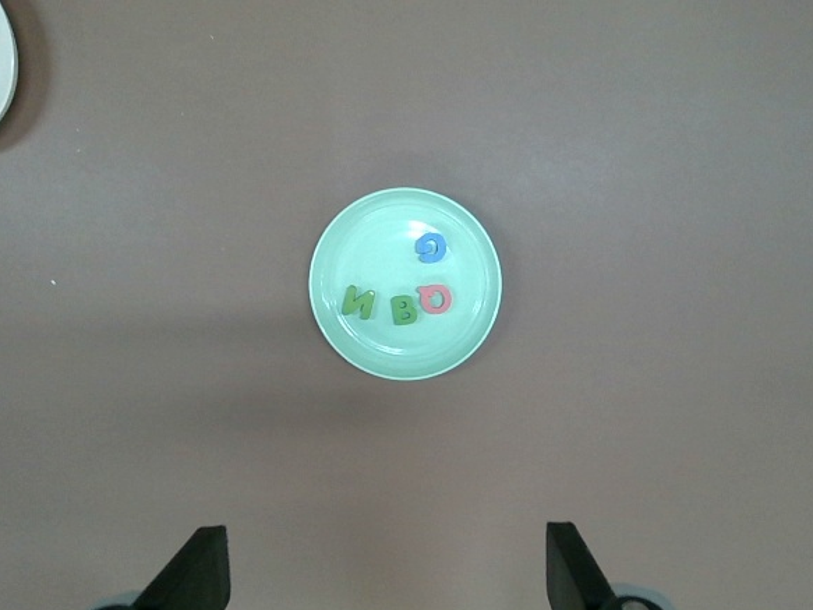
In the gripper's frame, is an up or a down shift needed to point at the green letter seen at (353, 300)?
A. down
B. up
B. up
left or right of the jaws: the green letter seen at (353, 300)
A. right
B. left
B. left
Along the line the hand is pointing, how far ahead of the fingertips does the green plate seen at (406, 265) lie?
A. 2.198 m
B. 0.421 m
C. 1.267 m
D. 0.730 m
B. 0.421 m
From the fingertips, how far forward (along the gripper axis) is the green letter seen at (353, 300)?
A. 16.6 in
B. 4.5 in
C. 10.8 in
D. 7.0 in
A. 16.6 in
